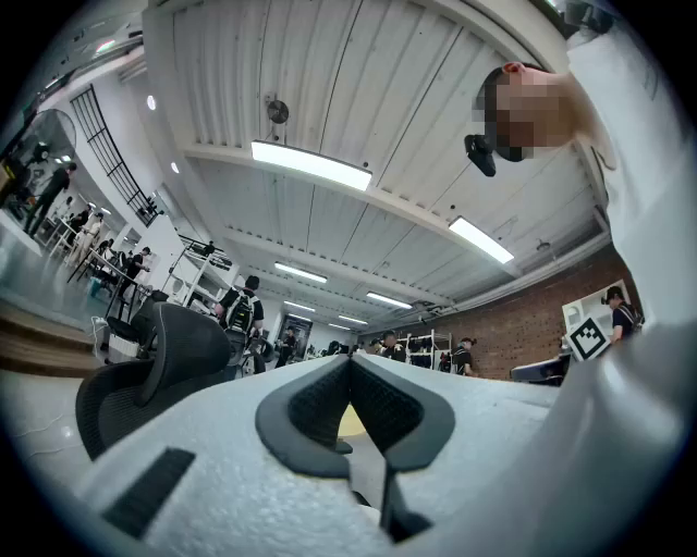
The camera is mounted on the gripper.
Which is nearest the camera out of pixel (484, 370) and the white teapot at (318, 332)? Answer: not visible
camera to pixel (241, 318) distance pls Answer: 1.83 meters
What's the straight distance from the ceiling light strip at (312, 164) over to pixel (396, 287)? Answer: 3.03 meters
